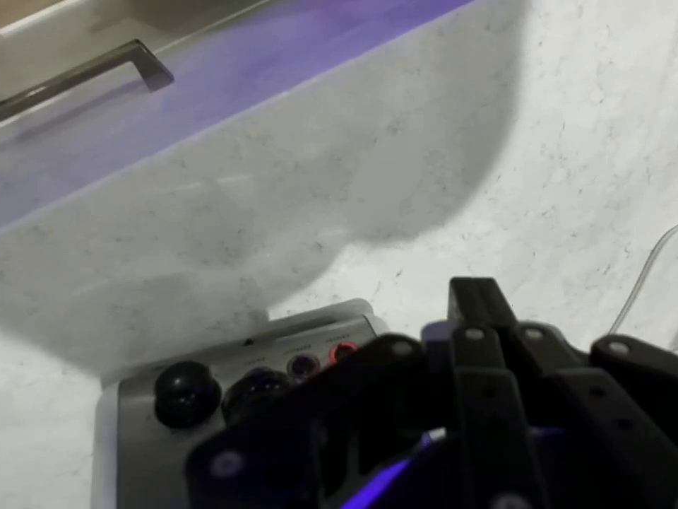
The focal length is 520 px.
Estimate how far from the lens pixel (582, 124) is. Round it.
30 cm
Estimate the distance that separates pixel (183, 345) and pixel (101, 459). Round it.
7 cm
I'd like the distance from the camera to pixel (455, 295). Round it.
15 cm
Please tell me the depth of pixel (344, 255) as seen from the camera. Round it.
29 cm
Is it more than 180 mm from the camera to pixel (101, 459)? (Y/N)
Y
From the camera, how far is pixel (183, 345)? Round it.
29 cm
